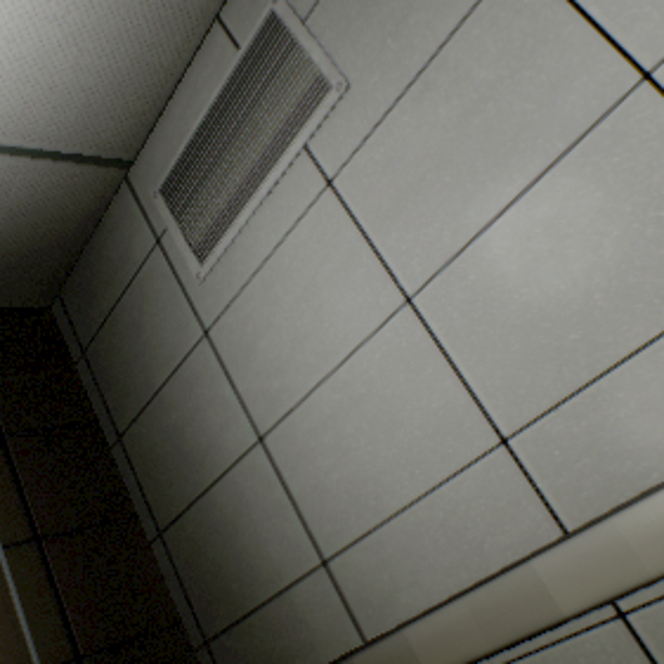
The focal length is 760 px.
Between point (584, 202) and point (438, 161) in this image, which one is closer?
point (584, 202)

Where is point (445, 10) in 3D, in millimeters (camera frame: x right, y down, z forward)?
(291, -890, 2208)

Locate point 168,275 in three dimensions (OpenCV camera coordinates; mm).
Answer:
(-694, -234, 3076)

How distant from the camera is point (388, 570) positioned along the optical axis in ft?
7.92

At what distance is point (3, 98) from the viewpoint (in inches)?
100

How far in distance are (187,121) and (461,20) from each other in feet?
3.95

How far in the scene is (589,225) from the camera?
1.98 m

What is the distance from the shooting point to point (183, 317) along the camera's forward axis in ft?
9.94

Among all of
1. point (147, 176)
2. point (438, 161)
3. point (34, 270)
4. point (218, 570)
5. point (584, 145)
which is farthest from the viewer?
point (34, 270)

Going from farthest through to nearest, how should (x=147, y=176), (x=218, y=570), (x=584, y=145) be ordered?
(x=147, y=176), (x=218, y=570), (x=584, y=145)

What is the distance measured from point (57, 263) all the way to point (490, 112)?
219cm

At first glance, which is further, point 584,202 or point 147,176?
point 147,176

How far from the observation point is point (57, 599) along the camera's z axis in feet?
9.27

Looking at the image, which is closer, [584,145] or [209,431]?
[584,145]

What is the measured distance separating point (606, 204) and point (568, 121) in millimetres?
230

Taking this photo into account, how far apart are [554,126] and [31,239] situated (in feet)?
7.34

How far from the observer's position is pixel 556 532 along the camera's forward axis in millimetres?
2066

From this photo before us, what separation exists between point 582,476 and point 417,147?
1.00 metres

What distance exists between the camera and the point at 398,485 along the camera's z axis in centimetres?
238

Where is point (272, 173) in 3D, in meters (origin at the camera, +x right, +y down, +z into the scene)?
(-0.22, -0.55, 2.64)

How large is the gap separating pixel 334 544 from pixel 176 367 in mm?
1006

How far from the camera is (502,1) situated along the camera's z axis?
2.10 m

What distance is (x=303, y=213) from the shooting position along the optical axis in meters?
2.58
